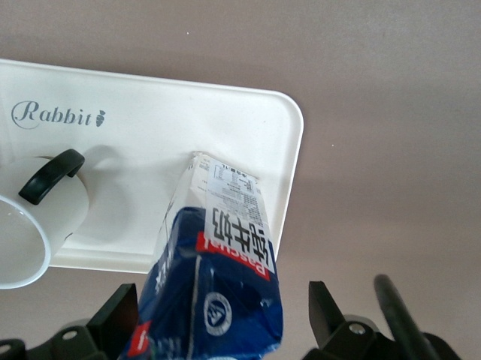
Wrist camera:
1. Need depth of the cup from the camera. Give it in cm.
22.5
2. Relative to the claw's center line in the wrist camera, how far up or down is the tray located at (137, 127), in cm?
up: 9.7
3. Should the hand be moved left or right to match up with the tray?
left
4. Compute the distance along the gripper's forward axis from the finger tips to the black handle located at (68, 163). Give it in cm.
8.7
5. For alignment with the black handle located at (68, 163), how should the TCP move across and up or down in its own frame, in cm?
left: 13.4 and up: 6.5
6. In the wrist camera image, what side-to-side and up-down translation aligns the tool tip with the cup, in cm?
left: 14.5 and up: 2.8
